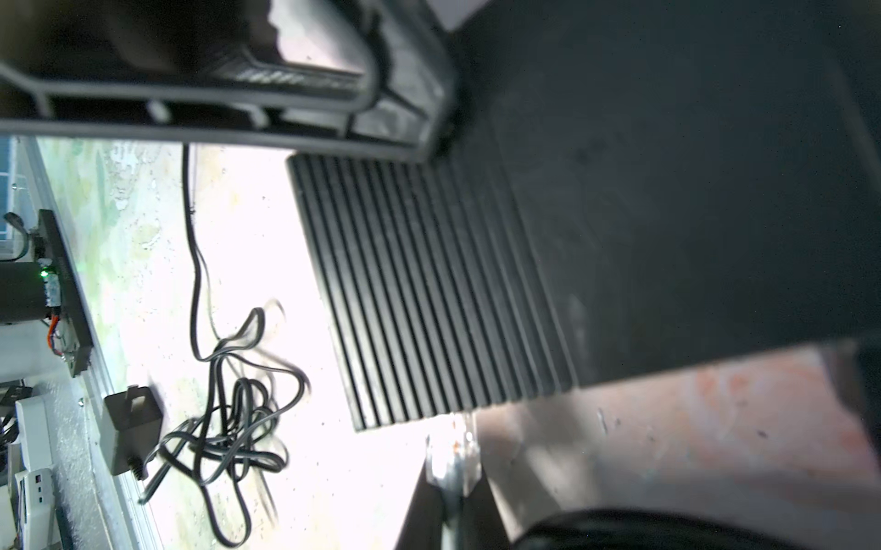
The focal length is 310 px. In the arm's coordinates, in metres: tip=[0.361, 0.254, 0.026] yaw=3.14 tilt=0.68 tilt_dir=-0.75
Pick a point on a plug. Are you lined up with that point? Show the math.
Plug: pixel (452, 453)
Spot straight below the gripper: (460, 449)
Offset right in the picture ≈ 0.008 m (measured parallel to the ground, though from here the point appears left of the landing spot)
Offset up in the picture ≈ 0.009 m
Picture right, in the arm's axes = (cos(yaw), sin(yaw)) = (cos(3.14), sin(3.14)) = (-1.000, 0.002)
Picture up, in the arm's axes = (-sin(yaw), cos(yaw)) = (-0.002, -1.000)
Move = offset right · picture right + offset up · picture up = 0.008 · (-1.000, 0.002) + 0.009 · (-0.002, -1.000) = (-0.008, -0.009) m
Target = tip + move = (0.361, 0.254) + (-0.008, -0.009) = (0.353, 0.245) m
Distance to move = √((-0.008)² + (-0.009)²) = 0.012 m
Lined up (within 0.02 m)? 0.012 < 0.02, so yes
